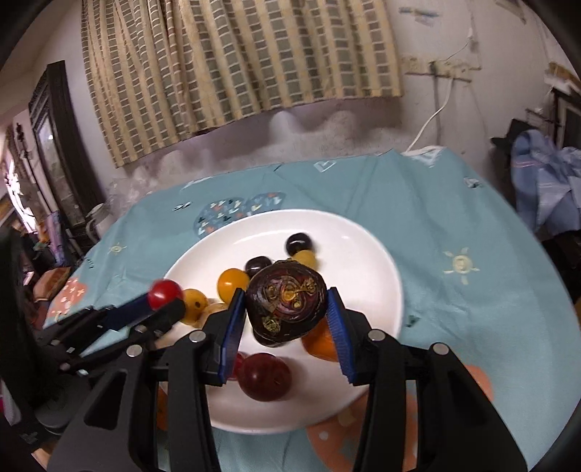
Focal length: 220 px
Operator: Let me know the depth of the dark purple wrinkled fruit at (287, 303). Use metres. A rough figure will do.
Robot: 0.11
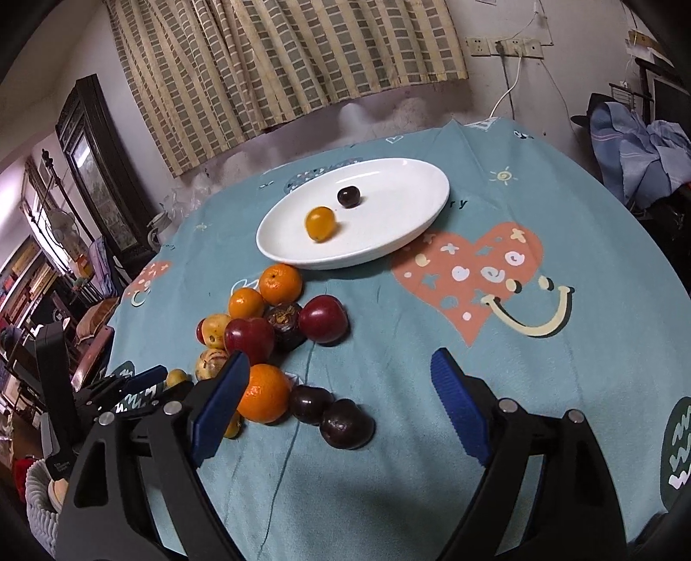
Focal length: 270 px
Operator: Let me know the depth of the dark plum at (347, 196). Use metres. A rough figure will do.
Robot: 0.36
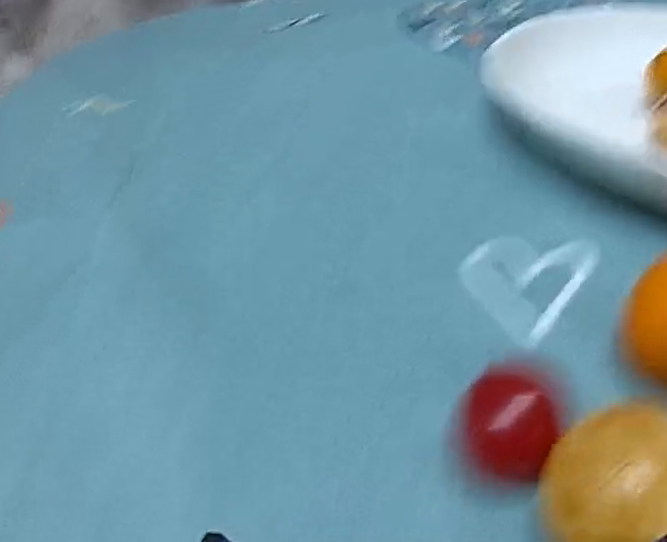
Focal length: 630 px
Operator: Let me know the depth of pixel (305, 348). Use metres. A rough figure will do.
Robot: 0.20
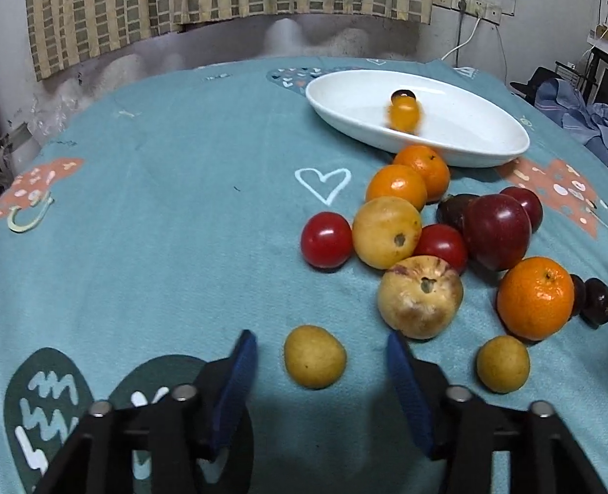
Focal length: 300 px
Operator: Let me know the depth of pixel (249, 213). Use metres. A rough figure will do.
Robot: 0.20
